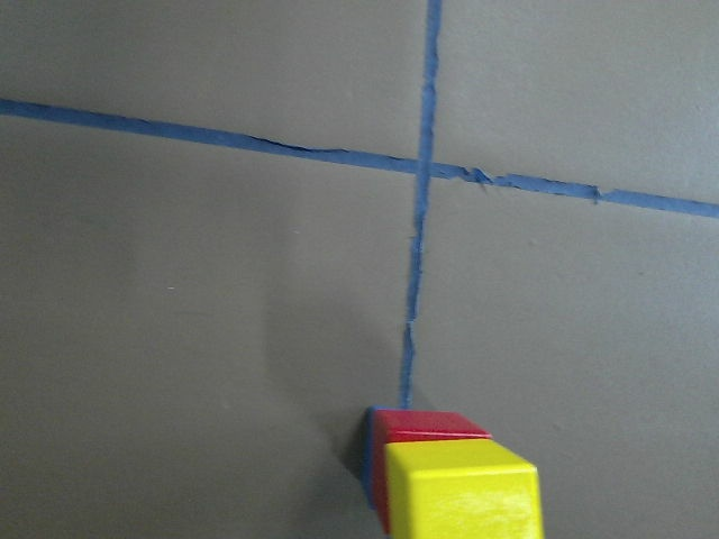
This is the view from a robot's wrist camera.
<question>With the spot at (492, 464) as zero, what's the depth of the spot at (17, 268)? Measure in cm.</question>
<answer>10</answer>
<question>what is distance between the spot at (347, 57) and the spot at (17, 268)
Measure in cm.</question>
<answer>25</answer>
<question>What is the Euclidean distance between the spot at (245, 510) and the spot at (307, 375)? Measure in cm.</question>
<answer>9</answer>
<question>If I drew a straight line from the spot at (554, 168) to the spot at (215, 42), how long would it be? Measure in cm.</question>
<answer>25</answer>
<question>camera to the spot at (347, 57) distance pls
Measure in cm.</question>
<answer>35</answer>
